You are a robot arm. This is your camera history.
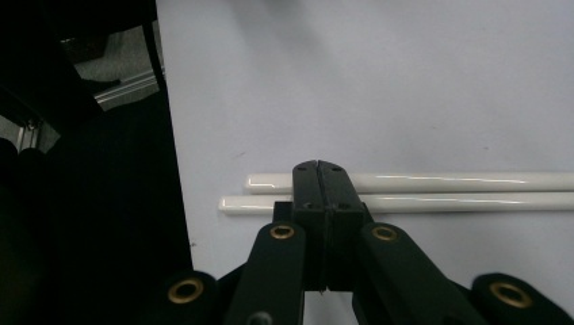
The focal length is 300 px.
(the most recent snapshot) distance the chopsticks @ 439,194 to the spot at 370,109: 50 mm
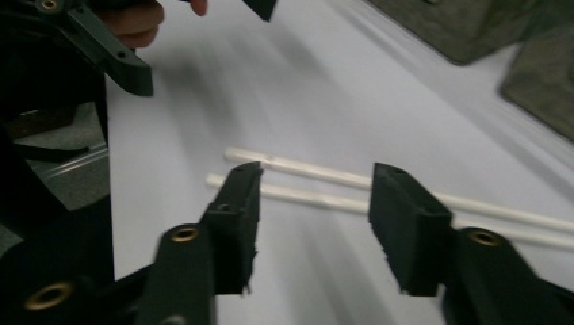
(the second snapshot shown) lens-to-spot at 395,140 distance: 188 mm
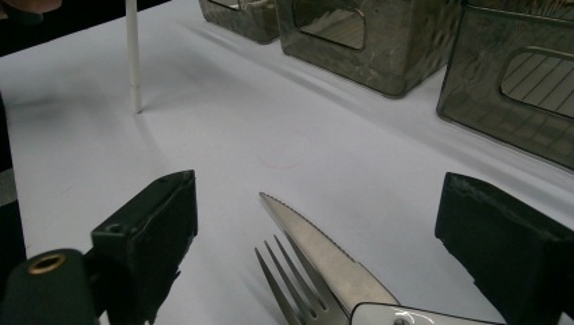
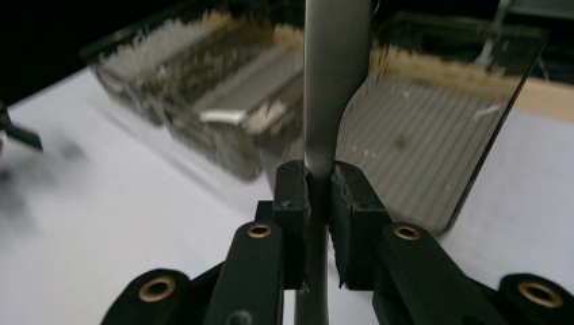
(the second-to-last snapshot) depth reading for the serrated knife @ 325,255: 151 mm
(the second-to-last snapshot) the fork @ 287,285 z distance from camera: 143 mm
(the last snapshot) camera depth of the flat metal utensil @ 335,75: 82 mm
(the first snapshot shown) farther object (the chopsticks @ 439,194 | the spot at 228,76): The spot at 228,76
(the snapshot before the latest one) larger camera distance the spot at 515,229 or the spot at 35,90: The spot at 35,90
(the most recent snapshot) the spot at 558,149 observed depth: 274 mm
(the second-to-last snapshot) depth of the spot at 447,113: 205 mm
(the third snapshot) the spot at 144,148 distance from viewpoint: 238 mm
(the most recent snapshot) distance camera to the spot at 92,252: 284 mm
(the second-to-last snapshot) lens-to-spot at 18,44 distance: 462 mm
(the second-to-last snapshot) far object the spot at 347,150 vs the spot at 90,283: The spot at 347,150
